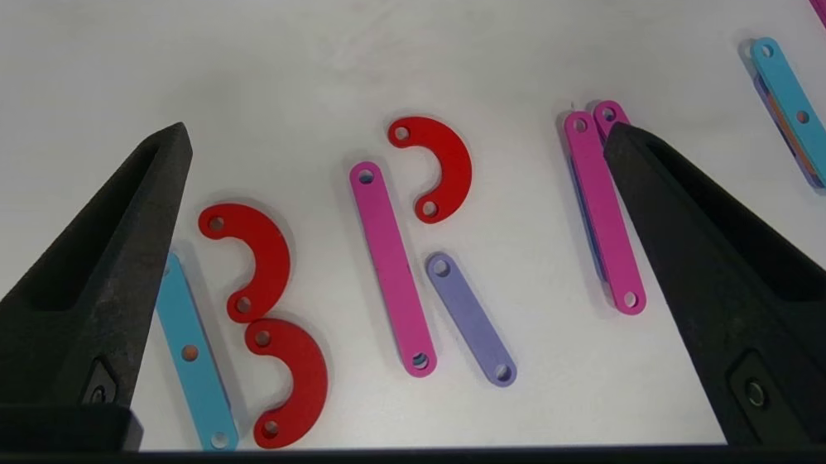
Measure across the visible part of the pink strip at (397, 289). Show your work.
Real span ≈ 13.2 cm
Endpoints: (361, 163), (423, 376)
Span in pixels = √((423 − 361)² + (376 − 163)²) = 222 px
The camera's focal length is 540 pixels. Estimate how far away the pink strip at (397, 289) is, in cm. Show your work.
Depth = focal length × real span ÷ span in pixels = 540 × 13.2 ÷ 222 = 32.1 cm
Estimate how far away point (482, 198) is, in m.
0.34
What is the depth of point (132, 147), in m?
0.33
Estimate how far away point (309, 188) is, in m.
0.33
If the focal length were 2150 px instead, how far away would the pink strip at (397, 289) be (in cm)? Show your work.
Depth = focal length × real span ÷ span in pixels = 2150 × 13.2 ÷ 222 = 127.8 cm
